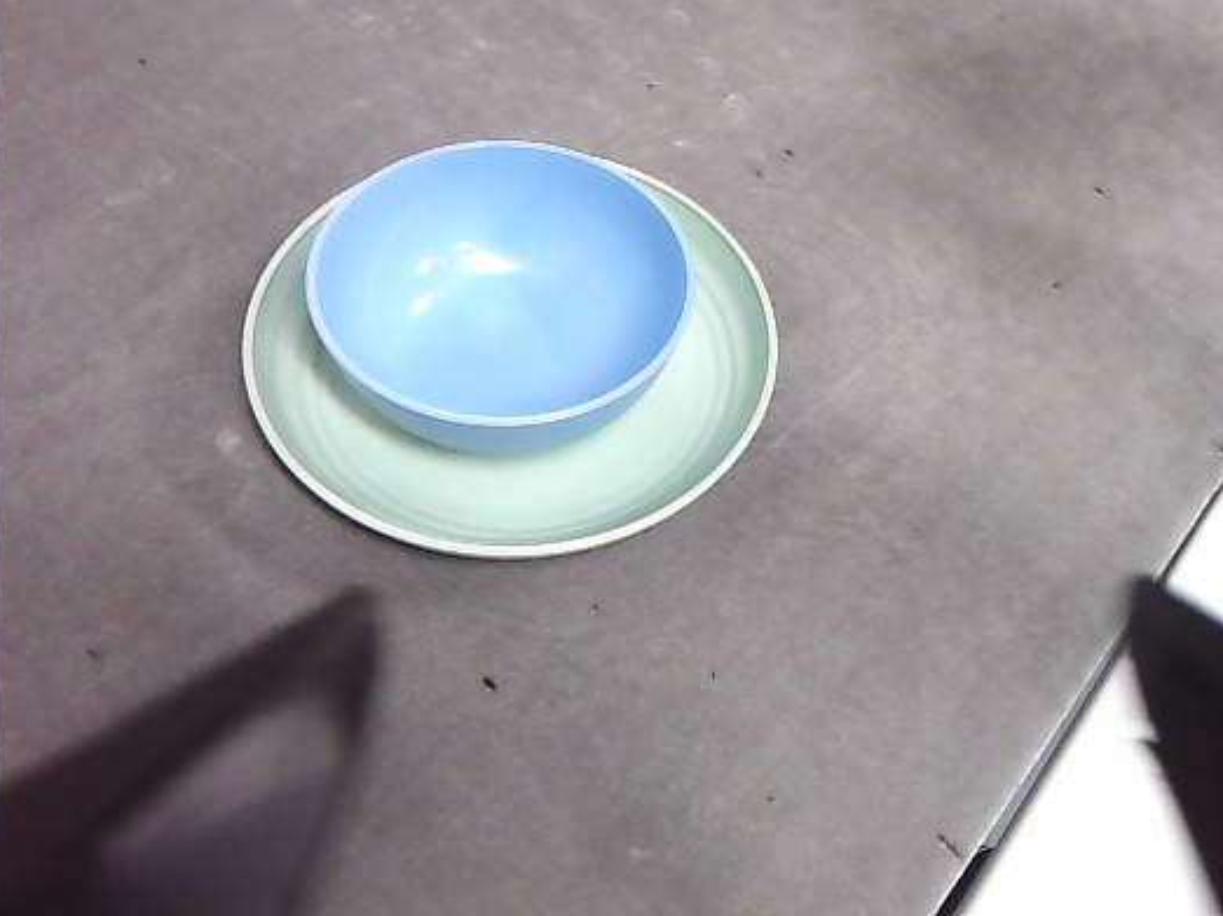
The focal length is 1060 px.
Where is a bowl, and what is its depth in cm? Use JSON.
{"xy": [497, 286], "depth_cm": 44.2}
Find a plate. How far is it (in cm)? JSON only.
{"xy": [692, 427], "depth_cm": 41.7}
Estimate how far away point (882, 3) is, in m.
0.634
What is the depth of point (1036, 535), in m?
0.423
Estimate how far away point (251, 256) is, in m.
0.446
